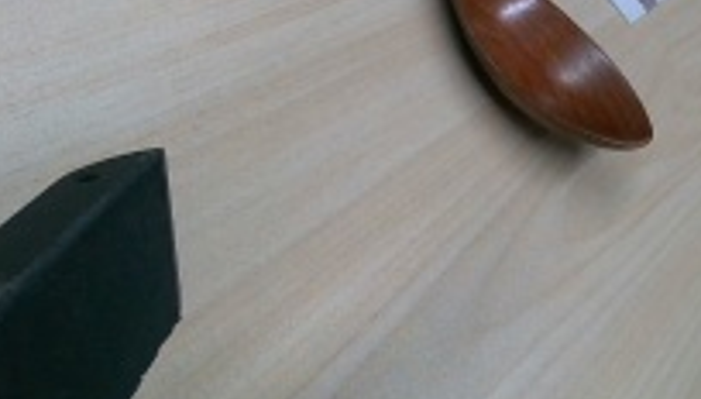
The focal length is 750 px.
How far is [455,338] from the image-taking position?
0.504ft

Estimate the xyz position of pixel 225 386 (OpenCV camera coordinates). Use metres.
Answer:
(-0.020, 0.030, 0.129)

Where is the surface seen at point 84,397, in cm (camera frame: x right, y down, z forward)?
(-2.5, 1.9, 7.7)

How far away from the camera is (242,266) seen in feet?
0.456

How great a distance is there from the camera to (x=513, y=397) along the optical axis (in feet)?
0.504

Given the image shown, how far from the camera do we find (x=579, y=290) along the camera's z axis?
175 mm

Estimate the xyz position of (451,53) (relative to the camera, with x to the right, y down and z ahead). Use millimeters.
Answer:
(27, -38, 190)

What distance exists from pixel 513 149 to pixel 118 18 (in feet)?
0.317

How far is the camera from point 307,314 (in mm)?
141

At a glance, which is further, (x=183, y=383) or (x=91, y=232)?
(x=183, y=383)

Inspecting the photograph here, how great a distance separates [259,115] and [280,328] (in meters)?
0.044

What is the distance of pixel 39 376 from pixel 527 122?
0.148 metres

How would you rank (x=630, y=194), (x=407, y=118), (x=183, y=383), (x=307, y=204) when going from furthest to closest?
(x=630, y=194), (x=407, y=118), (x=307, y=204), (x=183, y=383)

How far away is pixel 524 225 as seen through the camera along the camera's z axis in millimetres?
176

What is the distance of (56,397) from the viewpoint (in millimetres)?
71

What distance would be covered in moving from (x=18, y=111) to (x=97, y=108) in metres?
0.013

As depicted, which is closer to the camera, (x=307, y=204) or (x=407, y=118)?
(x=307, y=204)

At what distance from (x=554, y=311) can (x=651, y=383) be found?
30mm

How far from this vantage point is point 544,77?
0.184 m

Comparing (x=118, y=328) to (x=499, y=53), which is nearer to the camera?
(x=118, y=328)

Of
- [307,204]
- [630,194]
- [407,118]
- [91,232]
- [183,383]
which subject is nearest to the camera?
[91,232]

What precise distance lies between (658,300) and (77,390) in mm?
153

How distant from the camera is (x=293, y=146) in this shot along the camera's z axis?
155 millimetres
